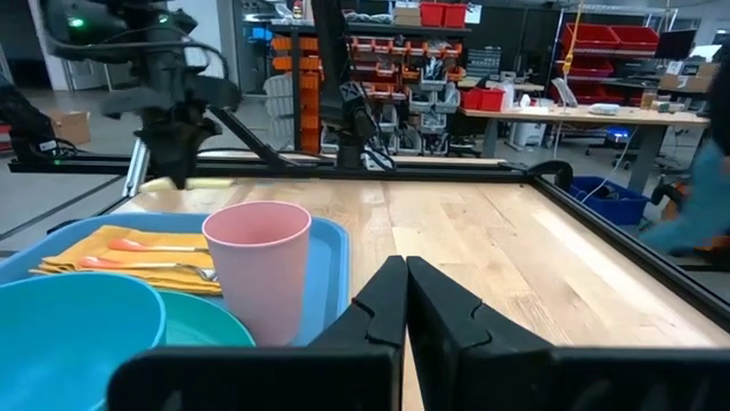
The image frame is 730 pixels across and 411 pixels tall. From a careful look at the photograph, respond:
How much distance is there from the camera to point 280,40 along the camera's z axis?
2359 mm

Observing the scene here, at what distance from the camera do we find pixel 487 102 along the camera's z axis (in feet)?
6.700

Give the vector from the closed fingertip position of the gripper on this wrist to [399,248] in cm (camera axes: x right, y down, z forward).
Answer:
(3.1, 3.3, 35.4)

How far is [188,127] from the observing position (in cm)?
42.5

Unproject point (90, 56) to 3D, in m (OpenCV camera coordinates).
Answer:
(-0.259, -0.142, 0.343)

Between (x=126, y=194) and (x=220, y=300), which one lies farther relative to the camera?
(x=126, y=194)

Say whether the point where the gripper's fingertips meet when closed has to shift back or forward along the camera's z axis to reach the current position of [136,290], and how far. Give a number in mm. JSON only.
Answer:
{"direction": "forward", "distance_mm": 139}

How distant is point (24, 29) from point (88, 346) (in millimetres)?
5748

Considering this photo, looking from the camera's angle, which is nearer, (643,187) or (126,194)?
(126,194)

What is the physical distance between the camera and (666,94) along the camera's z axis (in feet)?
9.821

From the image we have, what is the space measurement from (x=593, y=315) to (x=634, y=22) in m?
4.606

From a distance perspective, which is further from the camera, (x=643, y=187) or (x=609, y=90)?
(x=609, y=90)

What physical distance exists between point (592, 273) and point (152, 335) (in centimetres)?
44.1

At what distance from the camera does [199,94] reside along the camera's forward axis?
1.367ft

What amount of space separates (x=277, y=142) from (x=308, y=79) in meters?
0.482

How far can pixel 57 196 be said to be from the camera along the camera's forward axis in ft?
8.016

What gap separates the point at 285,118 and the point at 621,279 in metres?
2.318

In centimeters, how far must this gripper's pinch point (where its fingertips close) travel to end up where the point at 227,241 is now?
21.6

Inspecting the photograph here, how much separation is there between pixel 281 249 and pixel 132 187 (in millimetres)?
453

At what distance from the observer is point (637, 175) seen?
2.504 meters

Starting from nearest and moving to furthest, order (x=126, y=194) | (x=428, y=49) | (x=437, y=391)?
(x=437, y=391)
(x=126, y=194)
(x=428, y=49)

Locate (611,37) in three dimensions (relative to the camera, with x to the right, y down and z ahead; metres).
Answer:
(2.312, -1.605, 3.442)

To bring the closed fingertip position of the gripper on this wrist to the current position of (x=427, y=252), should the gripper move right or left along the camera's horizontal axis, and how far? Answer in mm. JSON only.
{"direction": "right", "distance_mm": 64}

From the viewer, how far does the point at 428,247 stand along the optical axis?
1.527 feet

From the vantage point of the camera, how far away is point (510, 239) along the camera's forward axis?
491 mm

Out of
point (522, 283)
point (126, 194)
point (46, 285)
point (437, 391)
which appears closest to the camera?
point (437, 391)

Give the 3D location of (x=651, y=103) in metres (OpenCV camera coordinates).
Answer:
(1.949, -0.711, 2.494)
